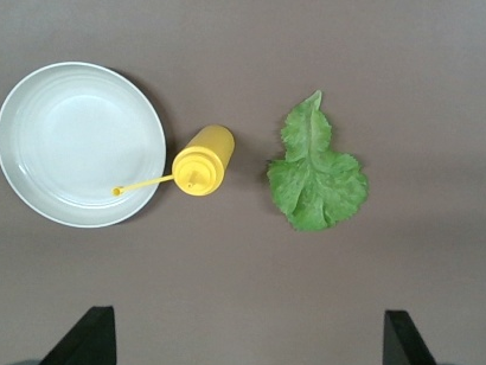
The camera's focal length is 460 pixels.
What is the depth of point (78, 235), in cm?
58.5
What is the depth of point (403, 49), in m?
0.542
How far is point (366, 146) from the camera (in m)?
0.566
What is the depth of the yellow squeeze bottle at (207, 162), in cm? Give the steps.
Actual size: about 4.6 cm
Edges: (188, 143), (223, 178)
Apparent size = sqrt((223 - 188)^2 + (178 - 143)^2) = 49 px
Distance = focal length * actual size / apparent size = 460 * 4.6 / 49 = 43.2 cm
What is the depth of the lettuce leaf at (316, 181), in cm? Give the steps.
Actual size: about 13.8 cm
Edges: (286, 125), (338, 222)
Apparent size = sqrt((338 - 286)^2 + (222 - 125)^2) = 110 px
Distance = focal length * actual size / apparent size = 460 * 13.8 / 110 = 57.7 cm
